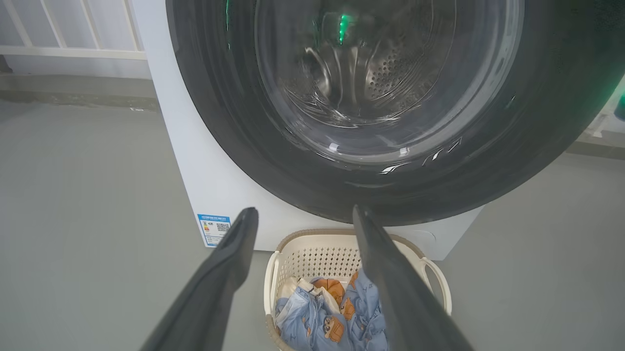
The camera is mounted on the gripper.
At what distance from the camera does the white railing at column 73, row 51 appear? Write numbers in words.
Ninety-six centimetres
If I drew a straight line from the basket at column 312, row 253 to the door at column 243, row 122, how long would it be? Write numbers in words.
Thirty-one centimetres
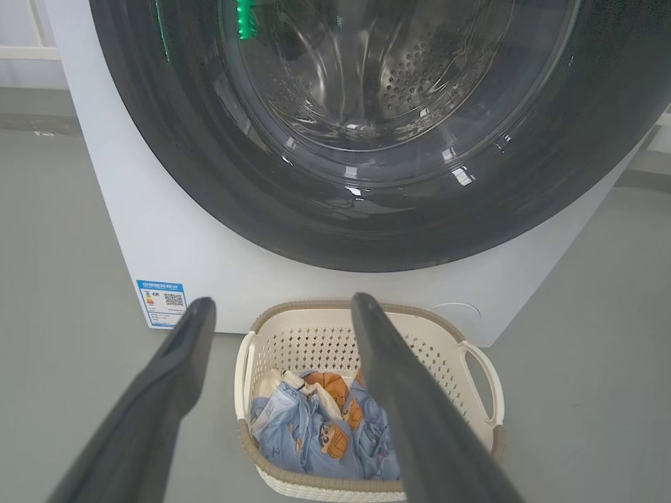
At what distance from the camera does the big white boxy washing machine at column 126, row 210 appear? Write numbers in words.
Thirty-eight centimetres
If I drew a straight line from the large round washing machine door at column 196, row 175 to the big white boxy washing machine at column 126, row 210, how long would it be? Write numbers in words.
Twelve centimetres
